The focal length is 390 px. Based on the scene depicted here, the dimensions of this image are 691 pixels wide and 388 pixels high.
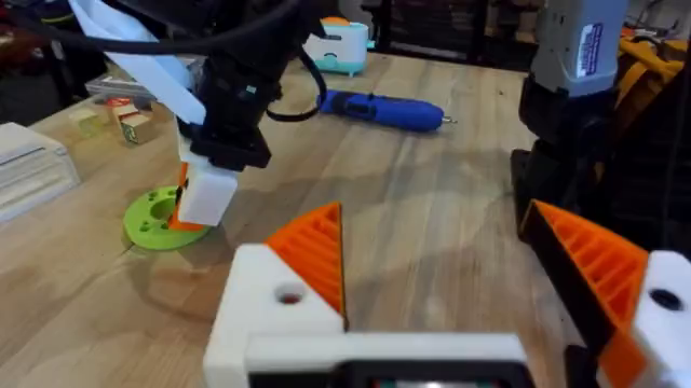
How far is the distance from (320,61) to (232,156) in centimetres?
53.7

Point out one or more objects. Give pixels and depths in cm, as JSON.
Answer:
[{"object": "blue screwdriver", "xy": [377, 108], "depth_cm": 60.3}, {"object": "lime-green disc", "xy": [150, 224], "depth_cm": 39.4}]

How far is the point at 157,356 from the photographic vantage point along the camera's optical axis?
0.302 metres

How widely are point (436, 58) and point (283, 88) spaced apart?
46.08 inches

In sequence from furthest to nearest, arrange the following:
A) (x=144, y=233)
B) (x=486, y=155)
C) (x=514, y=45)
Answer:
(x=514, y=45)
(x=486, y=155)
(x=144, y=233)

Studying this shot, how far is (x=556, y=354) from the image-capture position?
0.318 m

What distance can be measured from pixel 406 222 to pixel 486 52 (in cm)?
153.8

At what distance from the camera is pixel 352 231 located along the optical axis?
42.7 cm

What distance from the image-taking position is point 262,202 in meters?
0.461

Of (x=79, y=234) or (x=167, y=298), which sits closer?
(x=167, y=298)

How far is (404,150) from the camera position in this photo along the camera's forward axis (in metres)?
0.573

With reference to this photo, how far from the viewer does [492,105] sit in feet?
2.353

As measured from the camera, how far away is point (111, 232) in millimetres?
410

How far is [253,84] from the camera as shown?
0.987 ft

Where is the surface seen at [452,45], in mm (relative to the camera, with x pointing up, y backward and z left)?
(673, -1737, -488)

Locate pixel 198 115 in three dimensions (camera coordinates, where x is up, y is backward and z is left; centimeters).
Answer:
(6.3, -30.2, 11.1)

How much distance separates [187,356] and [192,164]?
151mm

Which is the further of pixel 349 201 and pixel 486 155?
pixel 486 155
